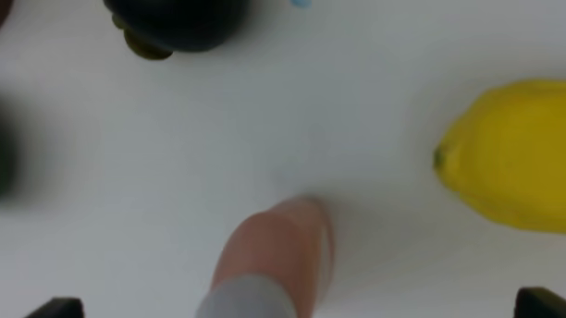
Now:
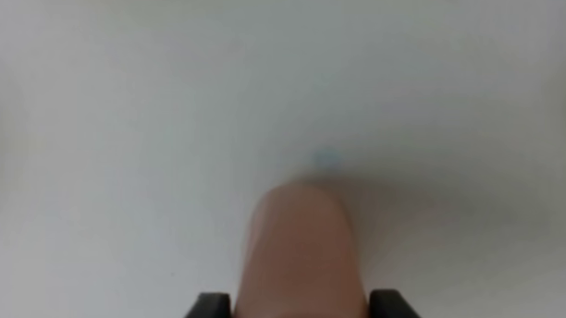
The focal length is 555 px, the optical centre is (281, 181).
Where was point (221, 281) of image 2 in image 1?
[200, 257]
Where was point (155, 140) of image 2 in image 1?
[166, 162]
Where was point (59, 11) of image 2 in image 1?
[116, 85]
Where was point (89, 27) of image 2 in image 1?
[133, 94]
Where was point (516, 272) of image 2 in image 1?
[386, 250]
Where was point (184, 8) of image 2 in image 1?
[190, 85]
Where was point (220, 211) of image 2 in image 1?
[203, 209]
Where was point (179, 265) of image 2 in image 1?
[174, 246]
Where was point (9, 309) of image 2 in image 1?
[53, 280]
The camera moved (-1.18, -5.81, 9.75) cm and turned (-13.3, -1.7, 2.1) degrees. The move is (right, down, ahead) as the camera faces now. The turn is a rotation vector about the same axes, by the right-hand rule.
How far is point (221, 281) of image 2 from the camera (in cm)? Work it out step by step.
Match in image 1: (200, 257)
Lens distortion: small
Without the rotation = (200, 257) rotated by (13.3, 1.7, -2.1) degrees = (218, 130)
Disparity in y = 130 - 281 = -151 px
Pixels from centre = 130 - 181 = -51 px
Depth = (focal length × move down - pixels from centre × move ahead) / disparity = (555 × (-5.81) - (-51) × 9.75) / (-151) = (-3224.55 - (-497.25)) / (-151) = -2727.3 / (-151) = 18.1 cm
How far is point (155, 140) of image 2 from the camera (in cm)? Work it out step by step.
Match in image 1: (166, 162)
Lens distortion: small
Without the rotation = (166, 162) rotated by (13.3, 1.7, -2.1) degrees = (176, 34)
Disparity in y = 34 - 140 = -106 px
Pixels from centre = 34 - 181 = -147 px
Depth = (focal length × move down - pixels from centre × move ahead) / disparity = (555 × (-5.81) - (-147) × 9.75) / (-106) = (-3224.55 - (-1433.25)) / (-106) = -1791.3 / (-106) = 16.9 cm
